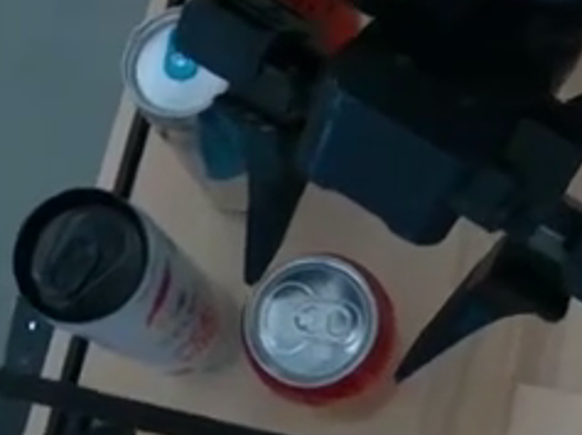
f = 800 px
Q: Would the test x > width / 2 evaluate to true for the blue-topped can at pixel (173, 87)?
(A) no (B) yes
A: (A) no
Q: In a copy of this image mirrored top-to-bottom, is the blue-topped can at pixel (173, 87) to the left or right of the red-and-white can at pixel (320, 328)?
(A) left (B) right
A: (A) left
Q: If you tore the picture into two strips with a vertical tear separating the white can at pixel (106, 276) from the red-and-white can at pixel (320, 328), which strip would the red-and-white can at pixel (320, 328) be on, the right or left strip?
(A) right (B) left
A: (A) right
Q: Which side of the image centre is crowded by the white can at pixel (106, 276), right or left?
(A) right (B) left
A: (B) left
